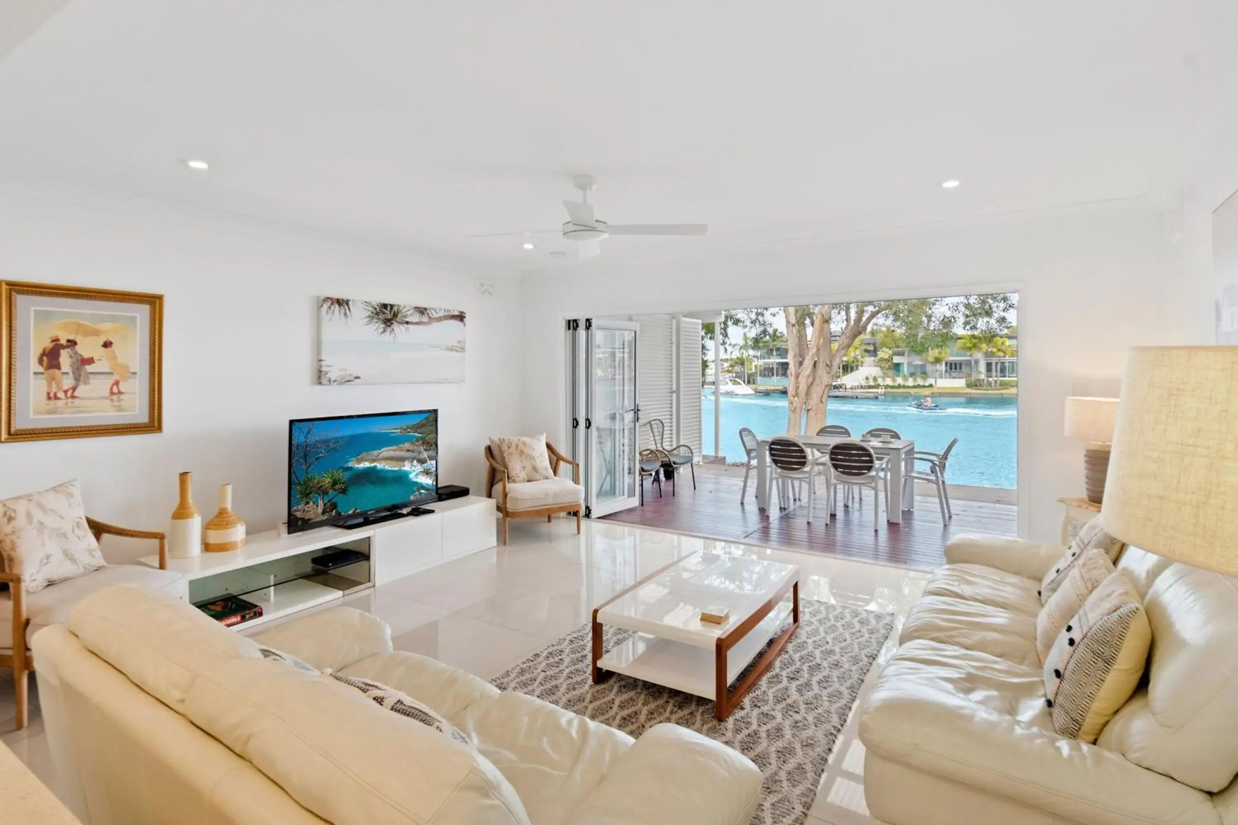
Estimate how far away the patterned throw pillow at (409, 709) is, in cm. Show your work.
Edges: (330, 672), (471, 743)
Actual size ≈ 33.0 cm
Size in pixels = √((471 - 330)² + (743 - 672)²) = 158 px
Focal length ≈ 630 px
Depth = focal length × actual size / size in pixels = 630 × 33.0 / 158 = 131.6 cm
